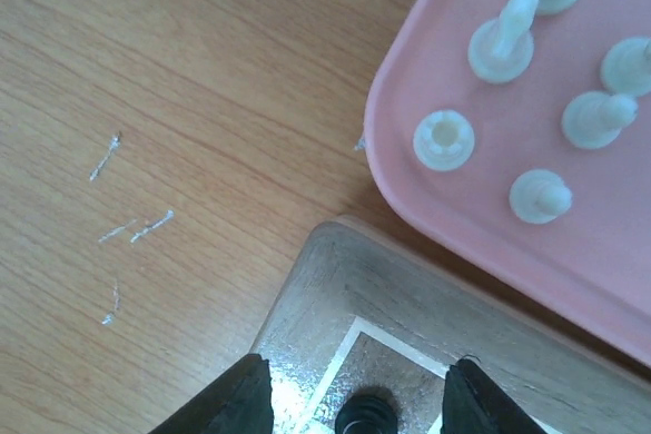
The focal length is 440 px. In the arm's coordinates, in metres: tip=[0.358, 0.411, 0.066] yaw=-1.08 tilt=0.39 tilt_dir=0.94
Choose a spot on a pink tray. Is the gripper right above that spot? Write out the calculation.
Pink tray: at (621, 266)
Spot straight below the gripper: (378, 341)
Gap right in the image: about 0.069 m
Gap up in the image: about 0.020 m
Image right, in the arm's axes = (cos(yaw), sin(yaw)) = (cos(-1.08), sin(-1.08)) = (0.471, -0.882)
Image up, in the arm's axes = (-sin(yaw), cos(yaw)) = (0.882, 0.471)
Move = gap right * image right + gap up * image up = 0.069 * (0.471, -0.882) + 0.020 * (0.882, 0.471) = (0.050, -0.051) m
Goal = tip + move = (0.358, 0.411) + (0.050, -0.051) = (0.408, 0.360) m
Length of the move = sqrt(0.050^2 + (-0.051)^2) = 0.071 m
Lined up (within 0.02 m)? 0.071 >= 0.02, so no
